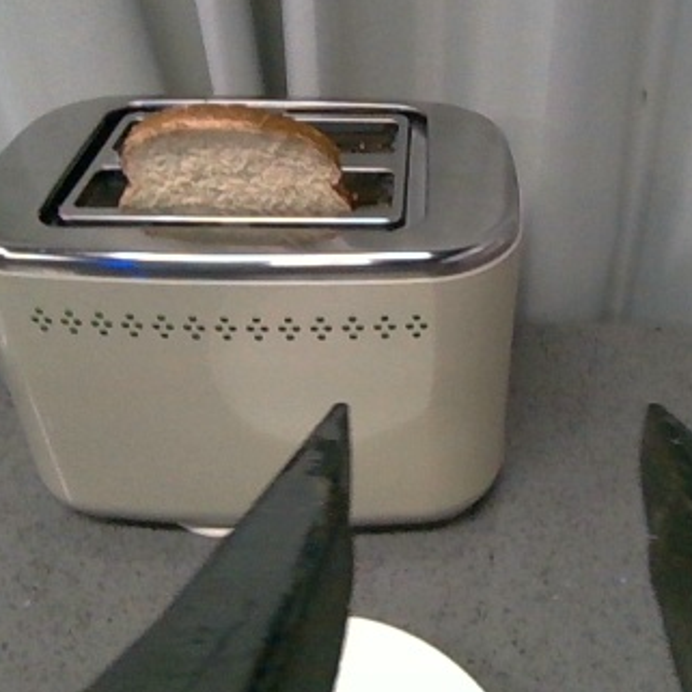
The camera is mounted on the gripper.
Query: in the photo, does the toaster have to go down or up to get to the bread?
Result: up
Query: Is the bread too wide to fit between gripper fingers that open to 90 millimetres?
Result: no
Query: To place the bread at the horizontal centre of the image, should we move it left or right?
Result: right
